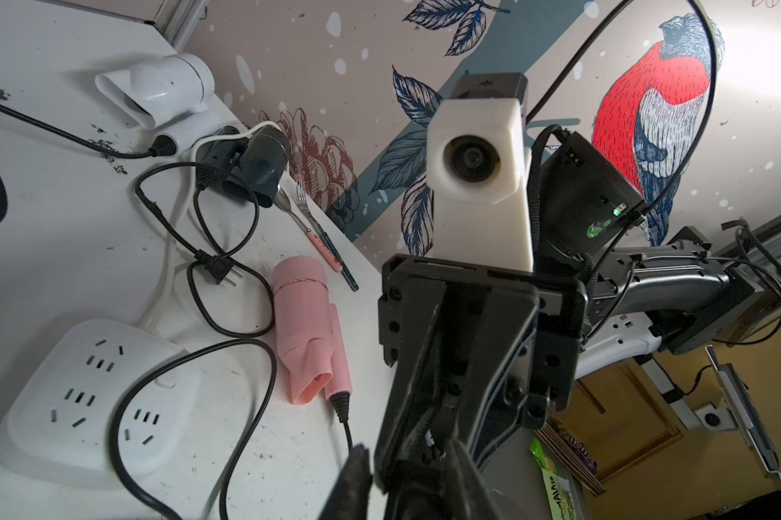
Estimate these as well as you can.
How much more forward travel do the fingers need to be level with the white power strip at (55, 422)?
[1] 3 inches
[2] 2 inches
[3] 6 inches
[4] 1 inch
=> 1
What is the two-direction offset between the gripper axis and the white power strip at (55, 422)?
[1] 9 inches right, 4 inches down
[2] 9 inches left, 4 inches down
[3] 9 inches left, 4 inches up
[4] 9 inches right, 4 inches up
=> 2
